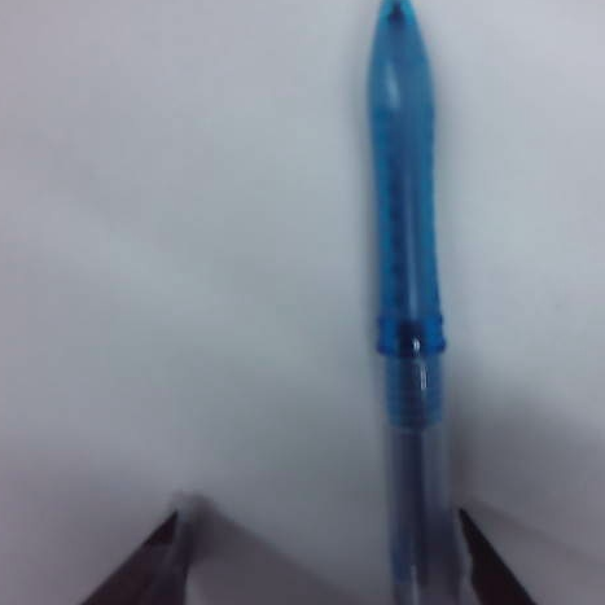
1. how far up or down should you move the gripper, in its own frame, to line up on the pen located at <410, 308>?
Up by 0.030 metres.
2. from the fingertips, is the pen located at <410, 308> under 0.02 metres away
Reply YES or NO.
NO.
